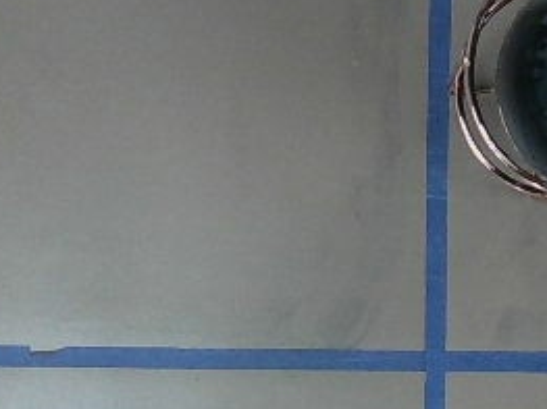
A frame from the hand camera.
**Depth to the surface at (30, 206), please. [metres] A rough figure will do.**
0.47 metres

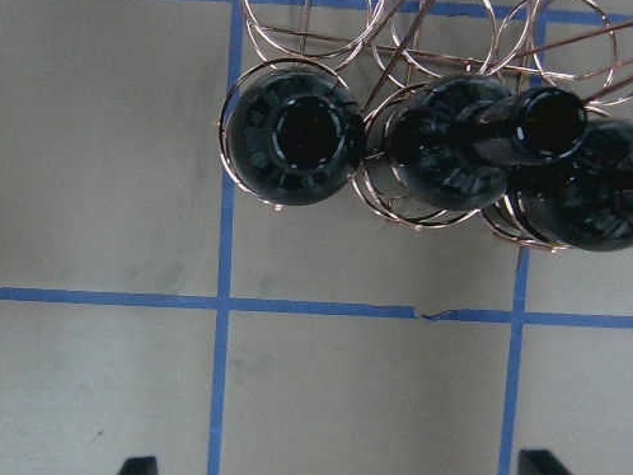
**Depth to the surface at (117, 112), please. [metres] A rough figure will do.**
0.45 metres

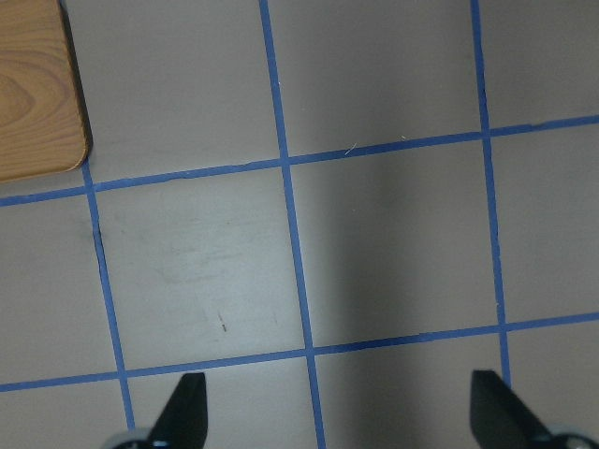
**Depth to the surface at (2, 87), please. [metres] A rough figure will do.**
0.52 metres

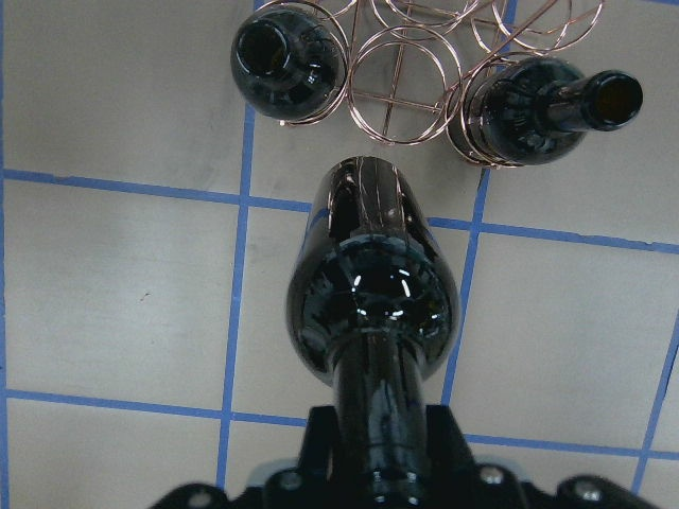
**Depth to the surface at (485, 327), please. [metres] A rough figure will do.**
0.52 metres

